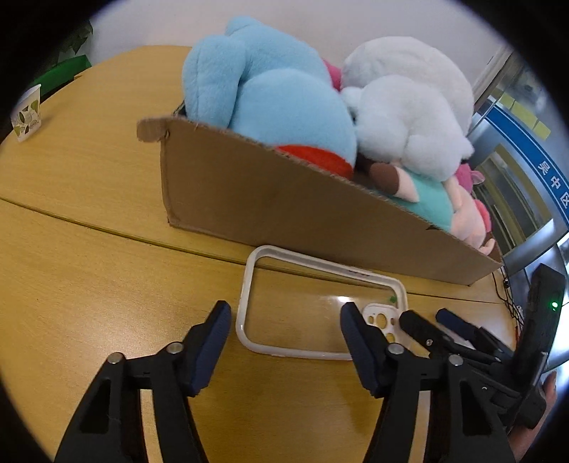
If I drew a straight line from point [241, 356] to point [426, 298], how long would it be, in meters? 0.215 m.
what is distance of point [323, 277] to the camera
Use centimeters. 17.3 cm.
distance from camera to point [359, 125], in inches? 6.0 in.
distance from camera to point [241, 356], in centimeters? 12.3 cm.
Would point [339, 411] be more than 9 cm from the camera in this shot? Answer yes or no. Yes.
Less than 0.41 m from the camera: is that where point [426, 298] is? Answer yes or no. Yes.
